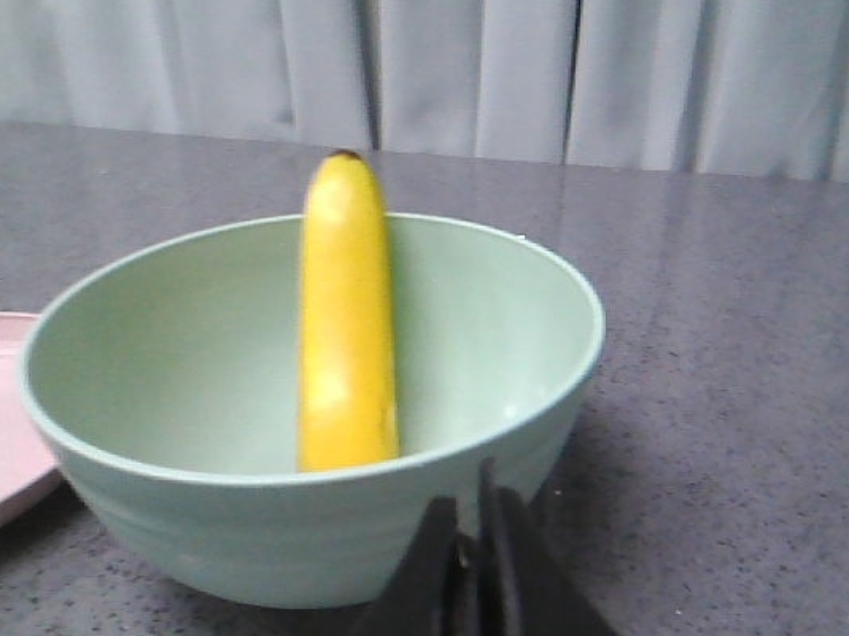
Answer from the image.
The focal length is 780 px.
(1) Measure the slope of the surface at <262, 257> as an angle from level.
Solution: 79 degrees.
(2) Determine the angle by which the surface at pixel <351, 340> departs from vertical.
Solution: 50 degrees.
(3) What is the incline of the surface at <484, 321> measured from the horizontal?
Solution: 69 degrees.
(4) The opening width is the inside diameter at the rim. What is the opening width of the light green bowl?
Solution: 190 mm.
